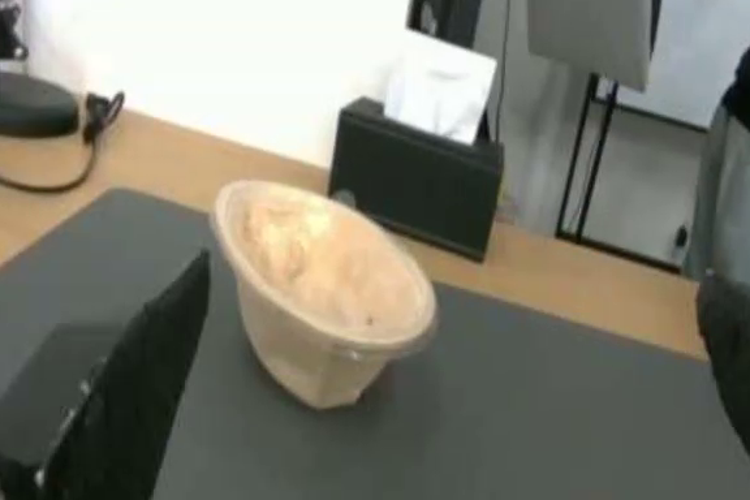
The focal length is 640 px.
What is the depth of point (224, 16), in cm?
88.9
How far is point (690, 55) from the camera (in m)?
2.862
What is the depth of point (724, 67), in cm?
283.5
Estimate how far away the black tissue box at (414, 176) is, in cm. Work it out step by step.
Real size: about 19.7 cm
Opposite edges: (335, 149), (496, 205)
Size in pixels = sqrt((496 - 335)^2 + (205 - 149)^2) = 170 px
Depth = focal length * real size / size in pixels = 640 * 19.7 / 170 = 74.2 cm
